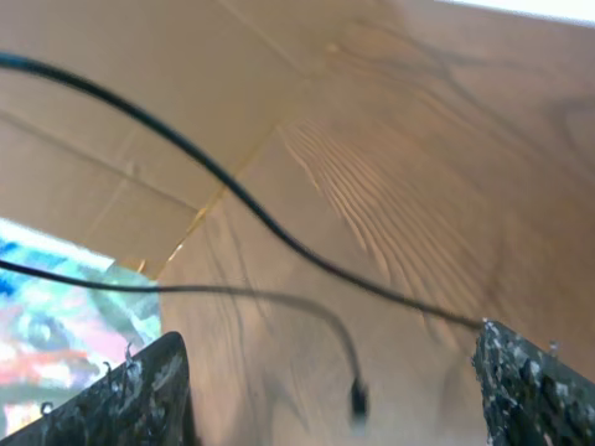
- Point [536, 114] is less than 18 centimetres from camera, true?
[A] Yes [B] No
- [B] No
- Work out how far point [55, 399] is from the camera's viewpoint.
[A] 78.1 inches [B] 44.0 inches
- [B] 44.0 inches
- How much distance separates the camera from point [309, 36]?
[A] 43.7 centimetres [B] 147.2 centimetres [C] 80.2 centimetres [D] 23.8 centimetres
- [C] 80.2 centimetres
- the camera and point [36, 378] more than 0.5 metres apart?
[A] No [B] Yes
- [B] Yes
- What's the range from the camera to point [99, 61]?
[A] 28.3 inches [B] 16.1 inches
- [A] 28.3 inches
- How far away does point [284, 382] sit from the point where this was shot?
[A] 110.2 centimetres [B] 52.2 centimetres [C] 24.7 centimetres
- [B] 52.2 centimetres
